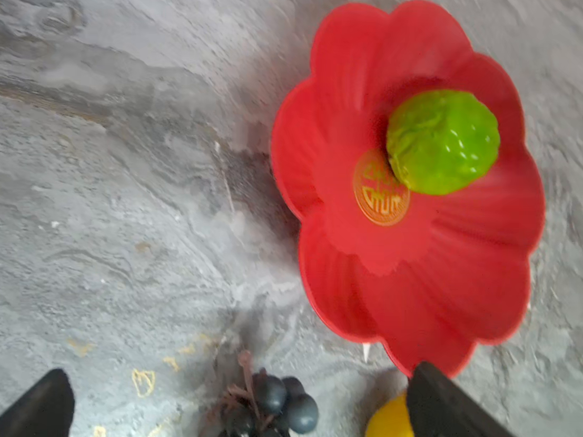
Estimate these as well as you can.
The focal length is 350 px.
Query: Estimate how far from the lens the bumpy green ball is. Measure in mm. Just the number.
Result: 251
Query: distance left right from fingers to the bumpy green ball? Measure in mm. Just the number. Positive means right.
Result: +147
